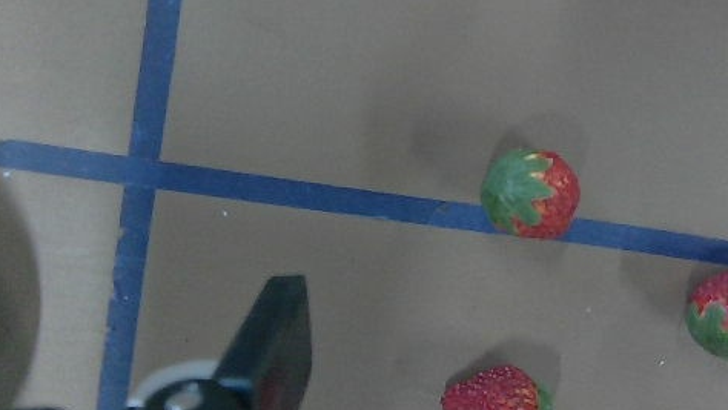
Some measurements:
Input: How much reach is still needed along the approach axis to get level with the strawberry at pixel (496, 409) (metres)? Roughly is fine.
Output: 0.07 m
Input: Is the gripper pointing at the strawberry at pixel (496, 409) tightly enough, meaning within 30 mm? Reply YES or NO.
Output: NO
